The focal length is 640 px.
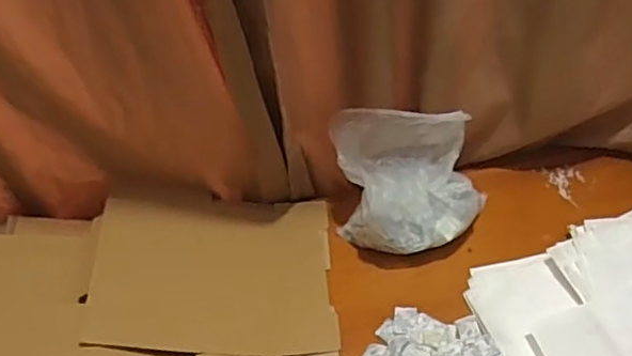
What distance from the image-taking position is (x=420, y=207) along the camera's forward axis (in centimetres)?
90.3

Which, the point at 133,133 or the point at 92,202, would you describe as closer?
the point at 133,133

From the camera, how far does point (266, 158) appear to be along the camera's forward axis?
2.999ft

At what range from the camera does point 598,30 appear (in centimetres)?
83.8

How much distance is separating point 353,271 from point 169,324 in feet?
0.852

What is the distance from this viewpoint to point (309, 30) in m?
0.830

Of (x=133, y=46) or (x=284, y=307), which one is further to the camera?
(x=284, y=307)

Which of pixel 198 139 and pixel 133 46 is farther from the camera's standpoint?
pixel 198 139

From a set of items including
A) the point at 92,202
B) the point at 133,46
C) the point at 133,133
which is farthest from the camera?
the point at 92,202

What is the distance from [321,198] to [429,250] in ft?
0.655

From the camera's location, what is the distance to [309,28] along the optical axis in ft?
2.716

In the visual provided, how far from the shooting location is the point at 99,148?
88.8cm

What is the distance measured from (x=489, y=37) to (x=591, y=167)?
321 millimetres

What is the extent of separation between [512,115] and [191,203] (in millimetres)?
498

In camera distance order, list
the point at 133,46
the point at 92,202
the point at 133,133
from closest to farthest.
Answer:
the point at 133,46 < the point at 133,133 < the point at 92,202

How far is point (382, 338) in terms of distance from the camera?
2.714 feet

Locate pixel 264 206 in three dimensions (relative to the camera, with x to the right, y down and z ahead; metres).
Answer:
(-0.076, 0.046, 1.004)

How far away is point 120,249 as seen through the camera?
88.5 cm

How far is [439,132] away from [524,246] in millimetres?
211

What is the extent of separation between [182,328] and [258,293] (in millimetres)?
112

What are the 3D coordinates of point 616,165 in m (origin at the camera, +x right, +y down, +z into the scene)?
(0.493, -0.022, 1.001)

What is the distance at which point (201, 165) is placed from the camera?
925 mm

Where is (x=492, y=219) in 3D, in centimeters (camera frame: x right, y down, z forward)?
(27.3, 6.4, 95.9)
